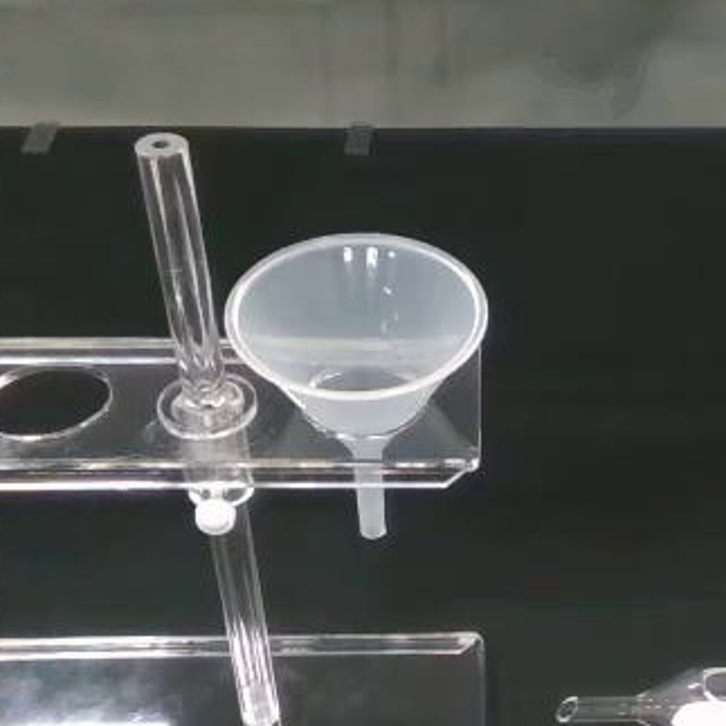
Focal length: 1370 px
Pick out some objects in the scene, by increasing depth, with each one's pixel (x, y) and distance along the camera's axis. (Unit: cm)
- clear glass tube: [162, 158], 42.2 cm
- white plastic funnel: [360, 331], 49.2 cm

